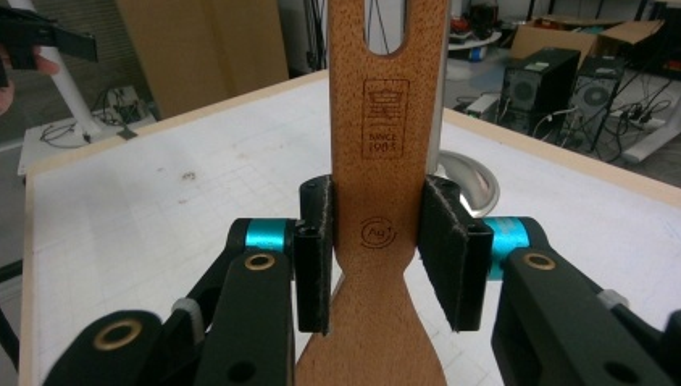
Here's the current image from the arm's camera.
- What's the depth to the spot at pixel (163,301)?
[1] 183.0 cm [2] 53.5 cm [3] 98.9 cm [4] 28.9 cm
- [4]
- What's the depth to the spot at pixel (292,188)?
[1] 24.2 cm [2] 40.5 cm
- [2]
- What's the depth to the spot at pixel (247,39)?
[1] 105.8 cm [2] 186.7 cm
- [2]
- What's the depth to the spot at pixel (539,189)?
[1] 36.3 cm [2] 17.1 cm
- [1]
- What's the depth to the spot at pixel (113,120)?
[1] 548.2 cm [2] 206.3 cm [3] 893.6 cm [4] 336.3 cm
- [2]
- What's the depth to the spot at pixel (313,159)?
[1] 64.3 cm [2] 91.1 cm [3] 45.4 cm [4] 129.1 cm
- [3]
